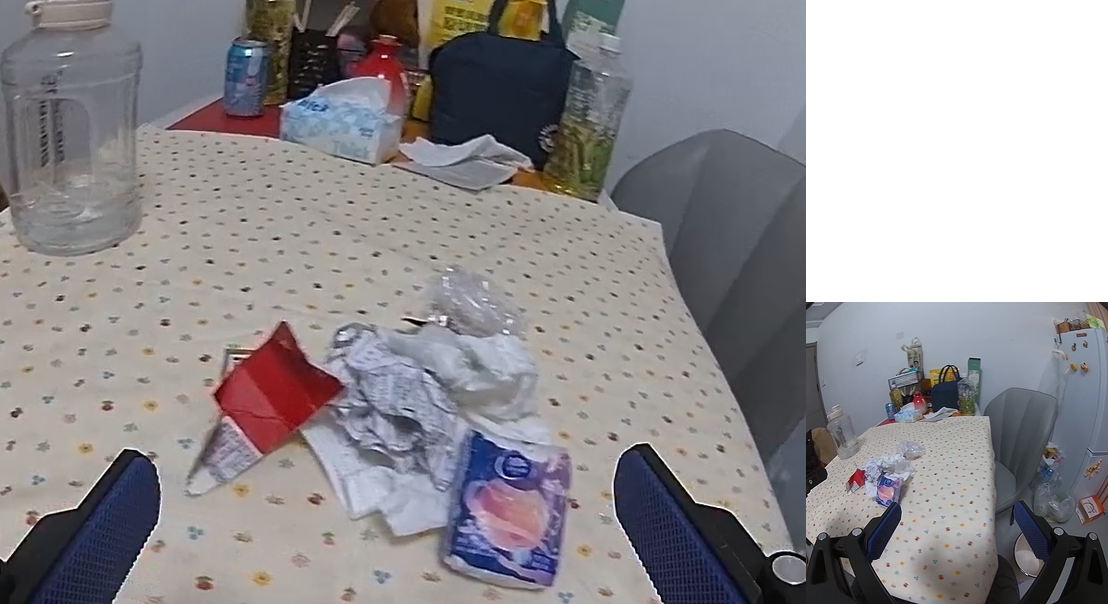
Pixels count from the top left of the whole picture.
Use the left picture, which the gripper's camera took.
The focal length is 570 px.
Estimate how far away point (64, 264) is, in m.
0.407
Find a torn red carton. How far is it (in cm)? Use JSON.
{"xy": [275, 396], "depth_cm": 29.3}
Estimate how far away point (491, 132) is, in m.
0.795
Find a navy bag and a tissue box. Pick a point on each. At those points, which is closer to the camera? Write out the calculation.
Navy bag: at (505, 86), depth ≈ 76.6 cm
Tissue box: at (343, 124), depth ≈ 67.8 cm
Depths: 67.8 < 76.6
Closer: tissue box
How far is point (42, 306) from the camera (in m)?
0.357
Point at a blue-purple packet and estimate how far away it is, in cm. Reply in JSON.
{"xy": [510, 517], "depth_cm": 24.4}
